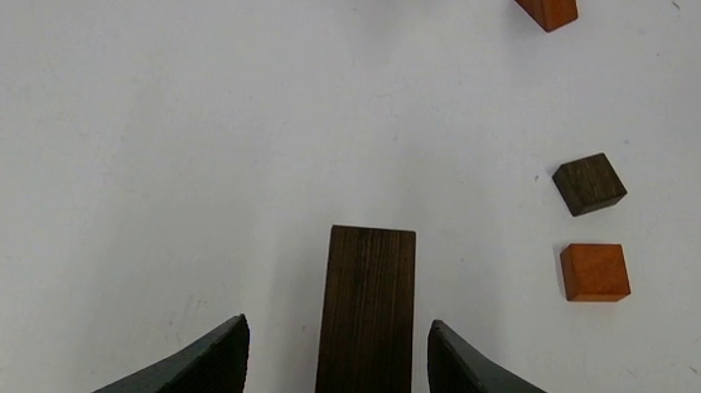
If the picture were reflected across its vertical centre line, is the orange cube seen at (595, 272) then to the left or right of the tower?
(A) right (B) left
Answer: (B) left
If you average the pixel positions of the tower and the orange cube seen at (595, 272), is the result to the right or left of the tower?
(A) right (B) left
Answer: (A) right
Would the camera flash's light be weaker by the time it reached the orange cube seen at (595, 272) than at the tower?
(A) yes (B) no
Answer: (A) yes
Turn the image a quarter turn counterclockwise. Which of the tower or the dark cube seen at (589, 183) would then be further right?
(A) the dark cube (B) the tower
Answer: (B) the tower
